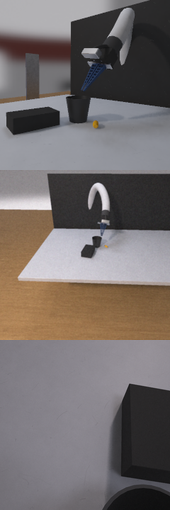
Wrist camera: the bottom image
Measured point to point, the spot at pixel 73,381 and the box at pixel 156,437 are 19.5 centimetres apart.
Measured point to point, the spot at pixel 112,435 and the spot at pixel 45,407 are 12.5 centimetres apart.
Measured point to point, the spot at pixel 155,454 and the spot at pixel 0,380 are 29.4 centimetres apart.
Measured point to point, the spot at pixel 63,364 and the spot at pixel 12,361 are 10.3 centimetres apart.
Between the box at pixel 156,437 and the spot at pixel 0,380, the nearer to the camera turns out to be the box at pixel 156,437.
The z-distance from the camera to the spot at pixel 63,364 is 34.9 centimetres.
